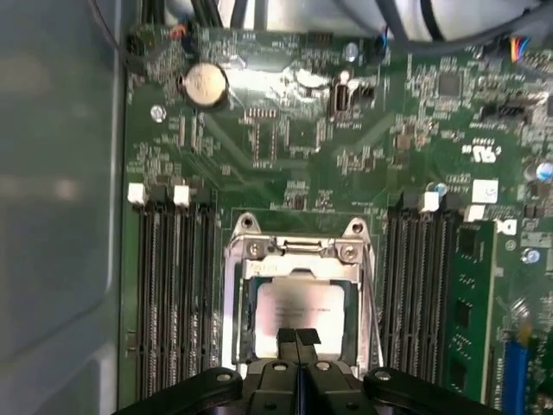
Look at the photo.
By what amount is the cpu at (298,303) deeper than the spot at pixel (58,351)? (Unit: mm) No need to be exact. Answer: 42
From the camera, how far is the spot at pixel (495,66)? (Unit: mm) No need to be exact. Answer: 175
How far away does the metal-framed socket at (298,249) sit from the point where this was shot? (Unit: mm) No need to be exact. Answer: 171
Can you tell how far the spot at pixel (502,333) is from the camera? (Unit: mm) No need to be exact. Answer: 182
